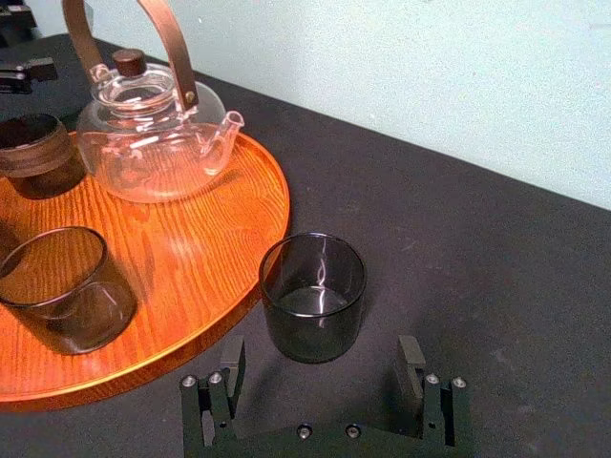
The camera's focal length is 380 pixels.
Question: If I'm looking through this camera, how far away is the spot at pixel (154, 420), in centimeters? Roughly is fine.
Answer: ~22 centimeters.

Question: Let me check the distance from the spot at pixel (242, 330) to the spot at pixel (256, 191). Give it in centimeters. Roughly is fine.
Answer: ~15 centimeters.

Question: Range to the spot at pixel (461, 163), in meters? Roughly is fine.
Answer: ~0.40 meters.

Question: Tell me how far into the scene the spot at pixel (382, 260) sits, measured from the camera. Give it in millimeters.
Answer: ~305 millimeters.

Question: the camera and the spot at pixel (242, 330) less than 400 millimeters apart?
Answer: Yes.

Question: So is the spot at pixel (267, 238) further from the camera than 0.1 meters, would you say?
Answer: Yes.

